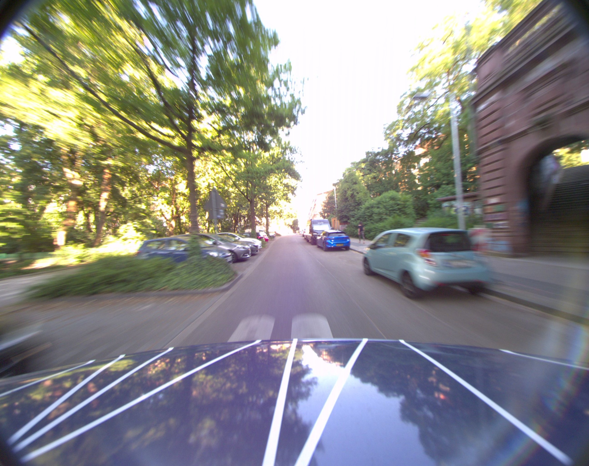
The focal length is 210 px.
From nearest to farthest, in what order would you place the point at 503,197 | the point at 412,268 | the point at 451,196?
the point at 412,268, the point at 503,197, the point at 451,196

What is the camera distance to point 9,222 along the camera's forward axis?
9721 millimetres

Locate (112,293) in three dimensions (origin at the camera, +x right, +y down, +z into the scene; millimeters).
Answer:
(-4808, 1521, 5435)

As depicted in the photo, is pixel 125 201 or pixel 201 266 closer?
pixel 201 266

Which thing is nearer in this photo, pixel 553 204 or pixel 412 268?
pixel 412 268

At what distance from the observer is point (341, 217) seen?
2593 centimetres

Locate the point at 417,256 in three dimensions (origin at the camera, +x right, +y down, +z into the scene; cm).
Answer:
(247, 43, 420)

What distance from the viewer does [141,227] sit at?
17089mm

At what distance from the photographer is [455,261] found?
4020 millimetres

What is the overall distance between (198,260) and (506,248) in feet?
34.5

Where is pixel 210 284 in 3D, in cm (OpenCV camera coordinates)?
(-237, 135, 574)

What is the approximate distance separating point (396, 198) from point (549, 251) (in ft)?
38.8

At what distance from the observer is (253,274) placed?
8249 millimetres

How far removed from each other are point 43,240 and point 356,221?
2577 cm

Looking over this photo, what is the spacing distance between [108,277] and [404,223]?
17.2 m

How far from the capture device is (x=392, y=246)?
206 inches

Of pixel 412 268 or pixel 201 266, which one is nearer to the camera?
pixel 412 268

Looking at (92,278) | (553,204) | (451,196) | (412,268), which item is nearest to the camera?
(412,268)

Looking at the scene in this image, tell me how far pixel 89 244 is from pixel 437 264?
20.9m

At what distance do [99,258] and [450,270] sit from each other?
1780 centimetres

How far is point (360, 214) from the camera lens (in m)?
22.8

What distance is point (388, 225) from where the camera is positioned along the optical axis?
16.4 m

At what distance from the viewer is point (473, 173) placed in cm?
1868
